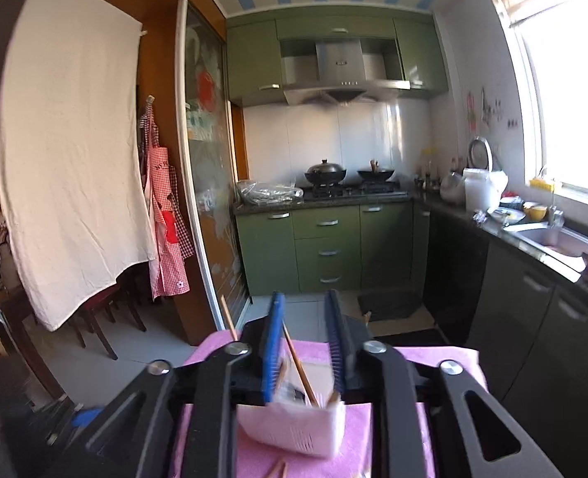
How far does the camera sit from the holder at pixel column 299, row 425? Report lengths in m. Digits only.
0.23
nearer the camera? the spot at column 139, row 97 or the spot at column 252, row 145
spot at column 139, row 97
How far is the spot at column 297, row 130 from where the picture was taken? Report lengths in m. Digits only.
2.08
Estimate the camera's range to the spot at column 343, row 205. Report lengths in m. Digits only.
1.72
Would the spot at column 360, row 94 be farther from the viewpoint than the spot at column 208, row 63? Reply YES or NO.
YES.
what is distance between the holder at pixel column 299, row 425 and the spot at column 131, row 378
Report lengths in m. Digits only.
1.58
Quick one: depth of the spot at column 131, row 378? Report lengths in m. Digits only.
1.20
